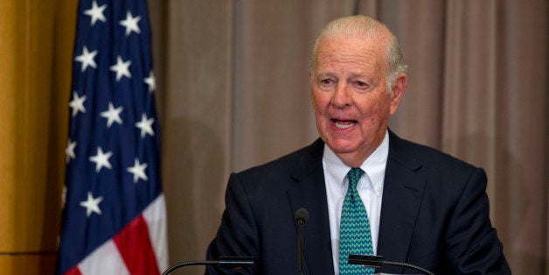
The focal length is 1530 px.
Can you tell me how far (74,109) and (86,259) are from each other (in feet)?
2.39

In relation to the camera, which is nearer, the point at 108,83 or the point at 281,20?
the point at 108,83

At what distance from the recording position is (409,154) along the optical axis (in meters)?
6.00

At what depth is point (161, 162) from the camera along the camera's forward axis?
8.12 meters

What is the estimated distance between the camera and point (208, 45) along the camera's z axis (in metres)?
8.71

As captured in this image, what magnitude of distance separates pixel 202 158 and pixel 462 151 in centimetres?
148

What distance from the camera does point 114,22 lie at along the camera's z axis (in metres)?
7.44

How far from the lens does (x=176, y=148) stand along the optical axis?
8687 mm

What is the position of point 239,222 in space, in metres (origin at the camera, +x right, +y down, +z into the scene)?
(-0.13, 0.32, 5.80)

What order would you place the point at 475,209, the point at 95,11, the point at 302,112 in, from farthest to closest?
the point at 302,112
the point at 95,11
the point at 475,209

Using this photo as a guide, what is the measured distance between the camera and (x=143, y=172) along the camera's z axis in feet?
24.2

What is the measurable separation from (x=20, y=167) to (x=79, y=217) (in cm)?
108

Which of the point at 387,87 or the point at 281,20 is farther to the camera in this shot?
the point at 281,20

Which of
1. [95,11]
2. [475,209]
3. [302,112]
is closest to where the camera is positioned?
[475,209]

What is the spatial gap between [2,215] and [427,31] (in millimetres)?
2515

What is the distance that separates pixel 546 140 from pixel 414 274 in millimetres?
3104

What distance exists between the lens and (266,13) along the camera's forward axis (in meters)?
8.77

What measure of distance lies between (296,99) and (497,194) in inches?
50.5

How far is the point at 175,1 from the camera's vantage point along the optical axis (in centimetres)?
867

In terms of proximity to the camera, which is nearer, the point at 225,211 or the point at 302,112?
the point at 225,211

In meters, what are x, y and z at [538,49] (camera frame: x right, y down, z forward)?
(1.43, -0.48, 8.30)

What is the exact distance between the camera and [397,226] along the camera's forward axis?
5605mm

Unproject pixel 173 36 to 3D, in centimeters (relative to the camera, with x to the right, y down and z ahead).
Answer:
(-57, -57, 868)
